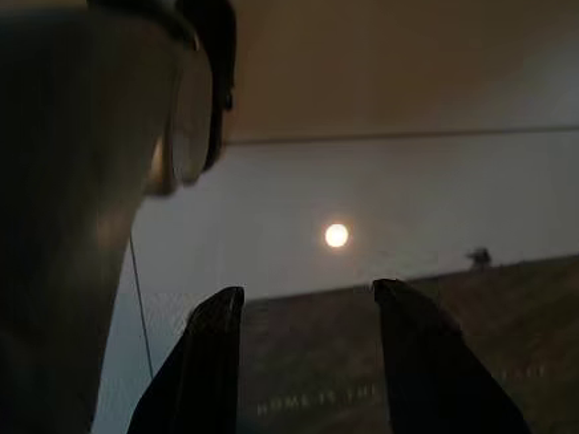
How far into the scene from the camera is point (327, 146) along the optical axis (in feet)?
2.091

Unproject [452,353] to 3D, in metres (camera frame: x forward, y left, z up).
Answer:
(0.085, -0.026, -0.022)

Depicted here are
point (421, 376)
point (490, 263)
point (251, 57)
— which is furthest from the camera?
point (490, 263)

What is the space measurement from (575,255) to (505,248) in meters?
0.095

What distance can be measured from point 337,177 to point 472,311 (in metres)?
0.268

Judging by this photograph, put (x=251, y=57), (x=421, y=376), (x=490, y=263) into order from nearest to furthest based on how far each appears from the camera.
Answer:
(x=421, y=376) → (x=251, y=57) → (x=490, y=263)

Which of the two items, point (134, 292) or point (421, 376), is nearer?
point (421, 376)

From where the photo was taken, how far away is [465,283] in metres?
0.715

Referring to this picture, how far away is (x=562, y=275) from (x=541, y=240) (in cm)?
6.2

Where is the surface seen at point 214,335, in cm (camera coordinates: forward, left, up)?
(8.8, 1.3, -2.0)

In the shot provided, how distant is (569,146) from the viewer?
0.658 meters

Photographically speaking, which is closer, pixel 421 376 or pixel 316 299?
pixel 421 376

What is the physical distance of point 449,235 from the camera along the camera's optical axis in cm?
69.0

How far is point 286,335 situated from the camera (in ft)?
2.384

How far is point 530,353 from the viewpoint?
2.484 ft

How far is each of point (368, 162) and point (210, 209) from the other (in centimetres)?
20.1

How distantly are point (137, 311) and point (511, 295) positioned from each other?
1.643 feet

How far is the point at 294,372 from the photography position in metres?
0.748

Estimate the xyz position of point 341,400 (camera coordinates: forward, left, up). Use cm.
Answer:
(76.8, -7.5, -26.3)

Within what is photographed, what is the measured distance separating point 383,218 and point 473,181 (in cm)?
11.8

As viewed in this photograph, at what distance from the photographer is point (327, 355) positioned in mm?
741

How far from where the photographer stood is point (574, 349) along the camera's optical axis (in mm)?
759
